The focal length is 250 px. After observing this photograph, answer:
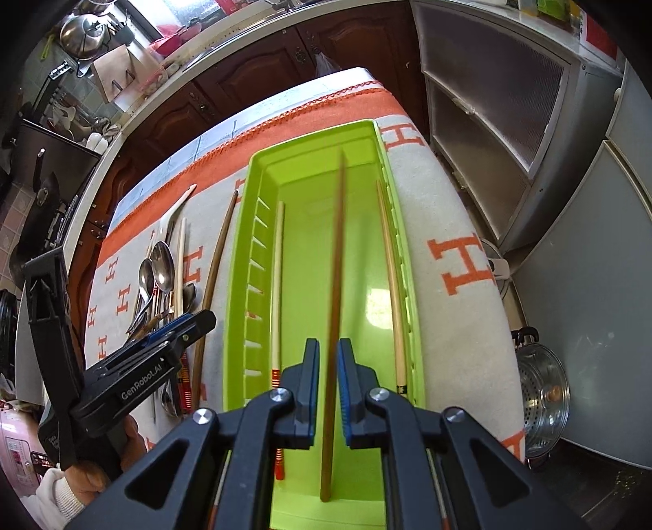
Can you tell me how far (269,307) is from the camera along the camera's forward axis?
7.52 inches

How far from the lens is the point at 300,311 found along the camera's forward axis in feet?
0.614

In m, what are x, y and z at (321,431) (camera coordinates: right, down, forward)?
(-0.004, 0.104, 0.151)

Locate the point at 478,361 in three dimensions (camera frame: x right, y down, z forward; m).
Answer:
(0.099, 0.052, 0.135)

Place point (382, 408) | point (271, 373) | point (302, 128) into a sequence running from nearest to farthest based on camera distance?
point (382, 408) → point (271, 373) → point (302, 128)

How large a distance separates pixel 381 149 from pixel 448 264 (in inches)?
3.75

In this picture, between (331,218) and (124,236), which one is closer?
(331,218)

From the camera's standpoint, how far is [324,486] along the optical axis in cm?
12.9

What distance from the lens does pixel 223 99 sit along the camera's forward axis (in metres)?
0.629

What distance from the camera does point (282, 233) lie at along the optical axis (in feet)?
0.705

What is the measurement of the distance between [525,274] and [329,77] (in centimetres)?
68.8

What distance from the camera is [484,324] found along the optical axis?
0.464ft

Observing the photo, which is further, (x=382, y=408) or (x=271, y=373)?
(x=271, y=373)

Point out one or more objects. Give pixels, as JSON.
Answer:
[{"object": "green tray", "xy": [401, 261]}, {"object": "white cuff", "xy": [53, 495]}, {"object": "blurred brown chopstick", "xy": [336, 261]}]

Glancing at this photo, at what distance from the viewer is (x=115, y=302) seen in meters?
0.303

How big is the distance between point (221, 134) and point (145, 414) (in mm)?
443

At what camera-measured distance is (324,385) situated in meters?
0.164

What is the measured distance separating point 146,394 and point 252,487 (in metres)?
0.104
